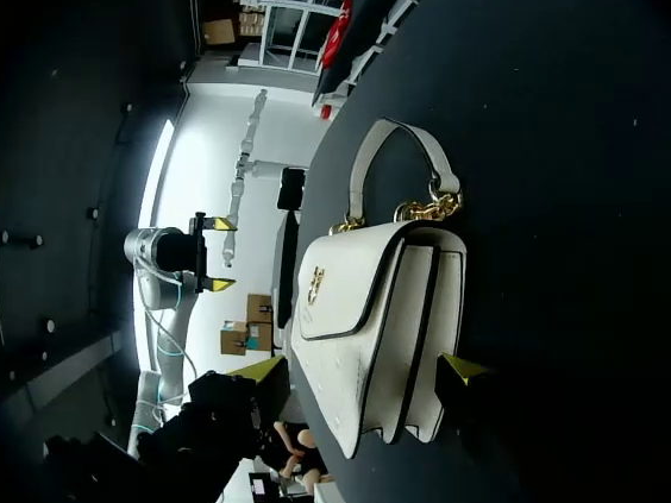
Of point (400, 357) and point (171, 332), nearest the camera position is point (400, 357).
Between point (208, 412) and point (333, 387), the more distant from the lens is point (333, 387).
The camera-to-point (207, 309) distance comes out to 267.8 centimetres.
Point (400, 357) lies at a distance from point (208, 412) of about 8.6 centimetres.
